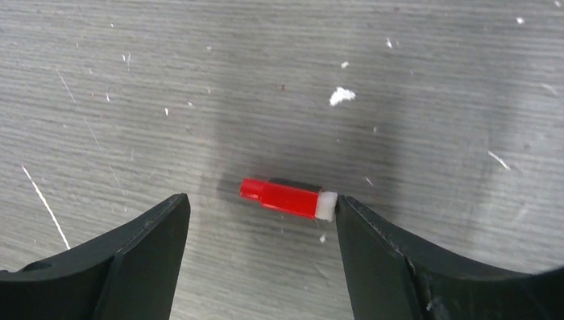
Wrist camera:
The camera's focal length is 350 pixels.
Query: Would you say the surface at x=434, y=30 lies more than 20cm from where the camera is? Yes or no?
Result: no
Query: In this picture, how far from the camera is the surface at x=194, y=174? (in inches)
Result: 6.6in
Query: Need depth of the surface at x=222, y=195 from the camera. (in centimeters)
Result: 16.5cm
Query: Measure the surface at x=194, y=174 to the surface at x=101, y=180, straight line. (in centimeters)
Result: 5.6cm
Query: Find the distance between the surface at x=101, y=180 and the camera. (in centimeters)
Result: 18.1cm
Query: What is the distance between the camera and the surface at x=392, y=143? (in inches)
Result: 5.7in
